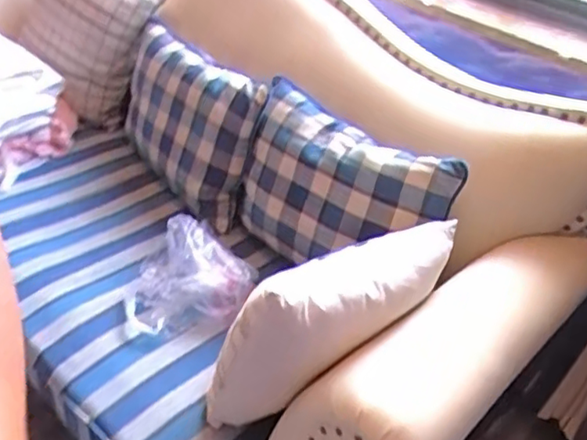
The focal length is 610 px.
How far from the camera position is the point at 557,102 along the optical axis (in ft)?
3.650

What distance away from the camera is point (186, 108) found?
130.6 cm

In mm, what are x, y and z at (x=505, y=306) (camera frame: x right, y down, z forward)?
(333, 136, 965)

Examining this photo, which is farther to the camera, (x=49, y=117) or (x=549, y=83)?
(x=49, y=117)

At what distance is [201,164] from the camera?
52.42 inches

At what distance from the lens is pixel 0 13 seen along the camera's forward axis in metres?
1.709

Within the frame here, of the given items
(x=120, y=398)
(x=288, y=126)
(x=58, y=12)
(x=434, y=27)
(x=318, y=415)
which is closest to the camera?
(x=318, y=415)

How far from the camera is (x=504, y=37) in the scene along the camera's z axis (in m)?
1.259

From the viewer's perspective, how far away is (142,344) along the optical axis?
1102 mm

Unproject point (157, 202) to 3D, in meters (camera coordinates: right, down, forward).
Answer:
(-0.312, -0.041, 1.411)

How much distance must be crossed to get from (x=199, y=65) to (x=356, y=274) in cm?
66.7

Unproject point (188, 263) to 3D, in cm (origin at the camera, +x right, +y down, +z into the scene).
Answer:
(-20.0, 8.2, 116.5)

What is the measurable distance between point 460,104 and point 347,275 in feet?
1.805

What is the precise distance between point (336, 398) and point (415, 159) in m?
0.435

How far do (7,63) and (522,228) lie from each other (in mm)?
1306

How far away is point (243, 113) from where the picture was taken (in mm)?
1236

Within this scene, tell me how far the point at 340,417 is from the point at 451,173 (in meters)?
0.434

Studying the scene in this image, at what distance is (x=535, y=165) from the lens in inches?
40.11

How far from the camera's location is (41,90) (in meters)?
1.548

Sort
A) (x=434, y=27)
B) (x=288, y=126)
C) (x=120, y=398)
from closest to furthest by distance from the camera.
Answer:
1. (x=120, y=398)
2. (x=288, y=126)
3. (x=434, y=27)

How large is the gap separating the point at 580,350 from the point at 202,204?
0.942m

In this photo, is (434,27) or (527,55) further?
(434,27)

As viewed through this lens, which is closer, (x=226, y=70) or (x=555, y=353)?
(x=226, y=70)
